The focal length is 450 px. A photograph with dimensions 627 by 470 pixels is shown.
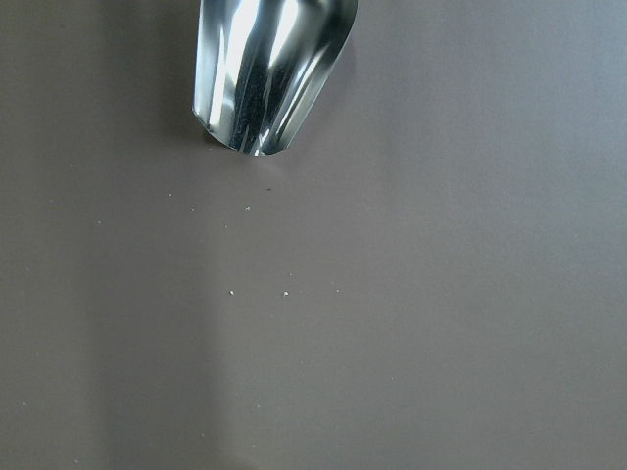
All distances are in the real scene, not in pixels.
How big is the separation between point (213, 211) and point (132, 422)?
0.17m

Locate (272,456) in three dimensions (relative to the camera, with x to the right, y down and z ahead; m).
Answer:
(-0.031, 0.168, 0.340)

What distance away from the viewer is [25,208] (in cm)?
32.0

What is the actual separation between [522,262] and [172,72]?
0.29 meters

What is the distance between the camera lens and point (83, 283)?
12.81 inches

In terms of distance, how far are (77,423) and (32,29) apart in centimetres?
28.3

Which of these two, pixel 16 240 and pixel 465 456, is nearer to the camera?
pixel 16 240

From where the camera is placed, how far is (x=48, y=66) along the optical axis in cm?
31.4

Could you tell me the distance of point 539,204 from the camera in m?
0.34

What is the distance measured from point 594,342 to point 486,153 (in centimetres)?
16.8

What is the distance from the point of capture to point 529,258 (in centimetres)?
33.9

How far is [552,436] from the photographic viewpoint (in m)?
0.35

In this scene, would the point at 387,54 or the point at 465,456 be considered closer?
the point at 387,54

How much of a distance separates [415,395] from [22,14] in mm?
392

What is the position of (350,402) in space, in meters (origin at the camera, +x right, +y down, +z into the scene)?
(0.027, 0.127, 0.340)

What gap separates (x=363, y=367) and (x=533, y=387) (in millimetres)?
132

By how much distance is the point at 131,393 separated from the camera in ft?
1.09

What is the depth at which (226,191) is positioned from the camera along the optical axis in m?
0.33

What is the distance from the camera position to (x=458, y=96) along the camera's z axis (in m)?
0.33

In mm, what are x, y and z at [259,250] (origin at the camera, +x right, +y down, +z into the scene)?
(-40, 12, 330)
